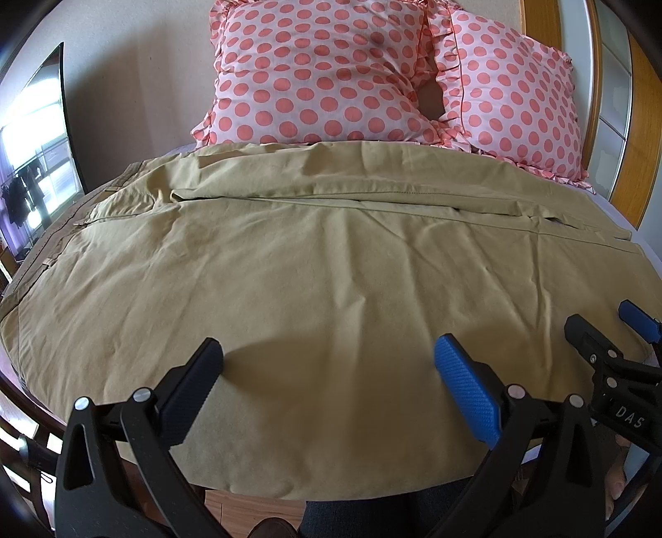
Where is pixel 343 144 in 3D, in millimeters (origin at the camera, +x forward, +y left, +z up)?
(268, -15, 145)

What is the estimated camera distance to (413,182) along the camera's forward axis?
23.4 centimetres

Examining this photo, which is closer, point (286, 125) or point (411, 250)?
point (411, 250)

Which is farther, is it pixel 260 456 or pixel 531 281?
pixel 531 281

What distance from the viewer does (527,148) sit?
13.25 inches

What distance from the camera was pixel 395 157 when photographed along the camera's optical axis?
261 mm

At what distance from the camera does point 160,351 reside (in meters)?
0.105

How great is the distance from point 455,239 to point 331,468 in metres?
0.168

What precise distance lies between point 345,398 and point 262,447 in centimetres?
3.9

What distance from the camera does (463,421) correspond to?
8.1 cm

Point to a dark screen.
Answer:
(37, 152)

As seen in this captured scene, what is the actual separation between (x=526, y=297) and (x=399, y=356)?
0.101 meters

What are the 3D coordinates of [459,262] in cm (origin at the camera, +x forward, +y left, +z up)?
(15.6, -8.7, 0.6)

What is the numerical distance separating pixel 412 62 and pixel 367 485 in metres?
0.601

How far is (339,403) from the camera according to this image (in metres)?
0.092

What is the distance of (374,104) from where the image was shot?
1.145 feet

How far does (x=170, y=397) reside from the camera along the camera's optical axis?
0.204ft

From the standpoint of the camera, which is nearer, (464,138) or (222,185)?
(222,185)
